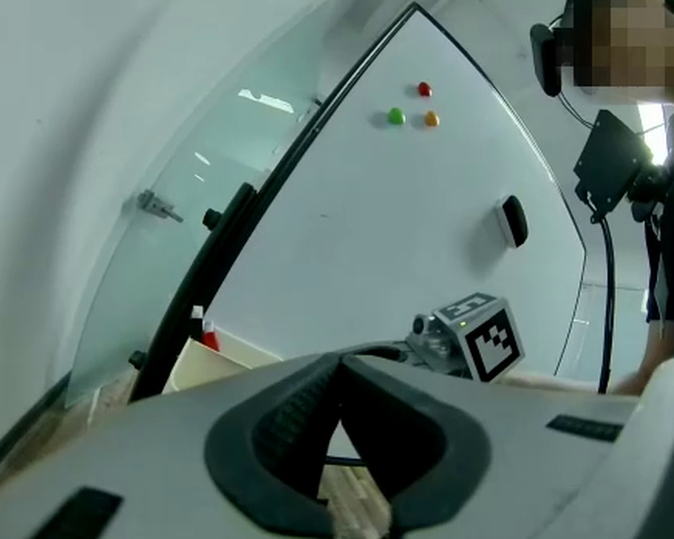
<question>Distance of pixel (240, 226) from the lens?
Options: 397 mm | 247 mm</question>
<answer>247 mm</answer>
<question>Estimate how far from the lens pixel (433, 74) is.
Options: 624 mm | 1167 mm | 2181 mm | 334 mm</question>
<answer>334 mm</answer>
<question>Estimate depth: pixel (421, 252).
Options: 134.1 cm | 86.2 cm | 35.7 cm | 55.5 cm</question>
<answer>35.7 cm</answer>
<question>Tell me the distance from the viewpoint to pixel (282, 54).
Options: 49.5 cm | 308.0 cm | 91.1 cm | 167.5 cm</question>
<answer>91.1 cm</answer>
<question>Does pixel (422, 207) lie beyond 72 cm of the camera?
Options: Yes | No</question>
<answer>No</answer>
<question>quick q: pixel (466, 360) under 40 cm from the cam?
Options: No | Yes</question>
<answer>Yes</answer>
